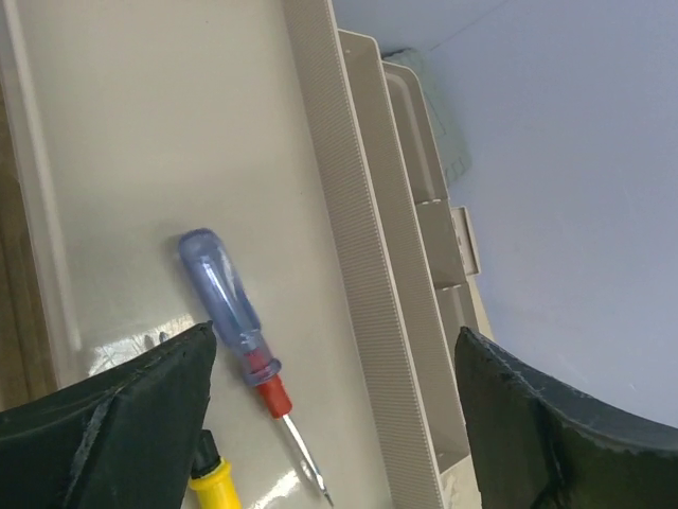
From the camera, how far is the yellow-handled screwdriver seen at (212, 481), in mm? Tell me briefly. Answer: Approximately 201 millimetres.
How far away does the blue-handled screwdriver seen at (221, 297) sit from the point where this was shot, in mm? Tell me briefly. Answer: About 221 millimetres from the camera.
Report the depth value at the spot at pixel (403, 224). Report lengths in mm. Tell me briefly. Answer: 401 millimetres from the camera.
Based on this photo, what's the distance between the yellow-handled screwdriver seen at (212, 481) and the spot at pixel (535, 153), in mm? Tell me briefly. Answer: Roughly 601 millimetres in a straight line.
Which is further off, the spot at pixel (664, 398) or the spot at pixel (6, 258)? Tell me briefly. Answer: Probably the spot at pixel (664, 398).
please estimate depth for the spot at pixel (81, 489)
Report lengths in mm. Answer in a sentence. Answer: It's about 76 millimetres away.
